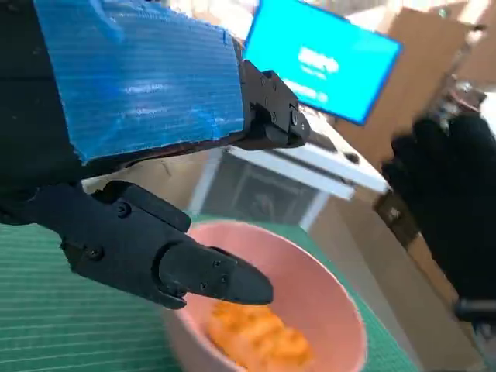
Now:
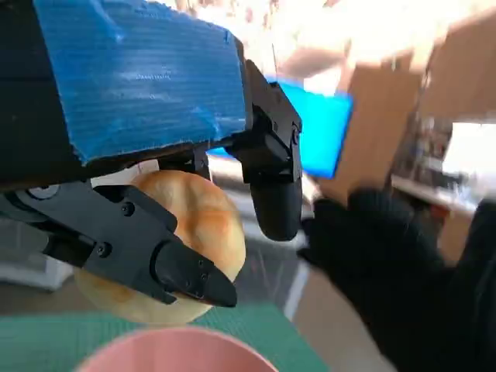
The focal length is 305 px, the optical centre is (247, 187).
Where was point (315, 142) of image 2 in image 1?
[352, 86]
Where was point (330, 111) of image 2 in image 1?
[374, 55]
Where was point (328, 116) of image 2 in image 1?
[371, 60]
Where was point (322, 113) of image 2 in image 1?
[366, 55]
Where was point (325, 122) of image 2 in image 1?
[367, 65]
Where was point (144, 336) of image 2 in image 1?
[219, 224]
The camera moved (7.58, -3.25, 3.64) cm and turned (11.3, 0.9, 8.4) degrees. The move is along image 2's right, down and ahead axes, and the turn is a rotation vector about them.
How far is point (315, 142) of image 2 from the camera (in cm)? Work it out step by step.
Same point in image 1: (352, 86)
Lens distortion: small
Without the rotation = (352, 86) rotated by (-11.3, -0.9, -8.4) degrees = (331, 137)
Shift in x = 331 - 315 = 16 px
Pixels from centre = 331 - 247 = 84 px
Depth = (focal length × move right - pixels from centre × move ahead) / shift = (305 × 7.58 - 84 × 3.64) / 16 = (2311.9 - 305.76) / 16 = 2006.14 / 16 = 125.4 cm
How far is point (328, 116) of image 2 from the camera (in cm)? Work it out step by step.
Same point in image 1: (371, 60)
Lens distortion: small
Without the rotation = (371, 60) rotated by (-11.3, -0.9, -8.4) degrees = (344, 111)
Shift in x = 344 - 328 = 16 px
Pixels from centre = 344 - 247 = 97 px
Depth = (focal length × move right - pixels from centre × move ahead) / shift = (305 × 7.58 - 97 × 3.64) / 16 = (2311.9 - 353.08) / 16 = 1958.82 / 16 = 122.4 cm
